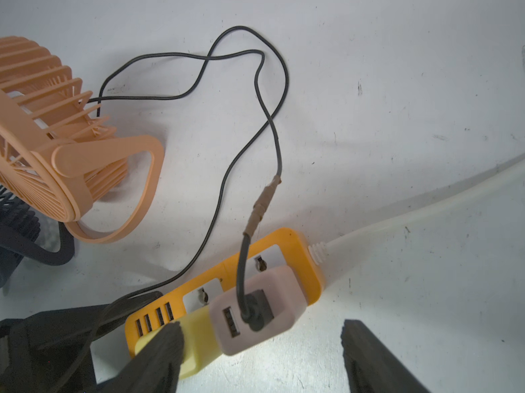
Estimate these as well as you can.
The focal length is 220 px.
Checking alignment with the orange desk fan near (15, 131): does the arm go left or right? My answer: left.
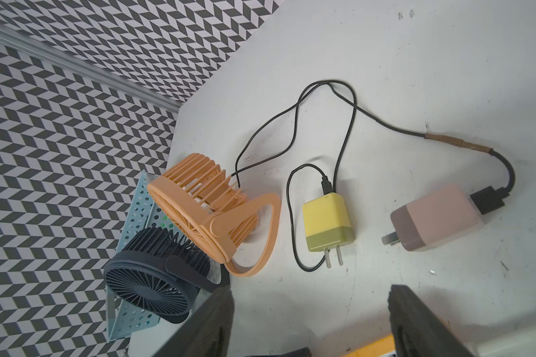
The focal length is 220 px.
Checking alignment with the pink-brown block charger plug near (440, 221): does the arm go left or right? My answer: right.
